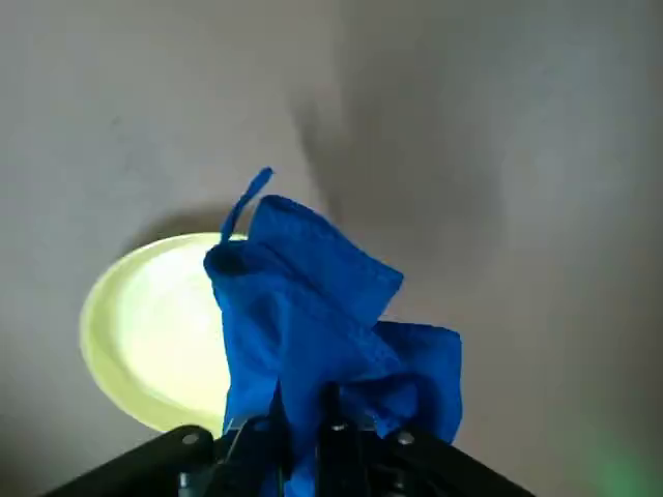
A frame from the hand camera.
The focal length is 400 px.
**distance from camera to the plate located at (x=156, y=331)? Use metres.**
0.282 m

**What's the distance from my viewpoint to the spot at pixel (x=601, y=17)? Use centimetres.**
21.3 cm

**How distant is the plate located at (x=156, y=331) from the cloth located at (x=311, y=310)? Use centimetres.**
20.5 cm

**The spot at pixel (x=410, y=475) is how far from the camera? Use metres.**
0.094 m

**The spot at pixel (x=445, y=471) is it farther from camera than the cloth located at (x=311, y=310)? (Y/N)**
N

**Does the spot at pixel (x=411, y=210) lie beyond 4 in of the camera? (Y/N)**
Y

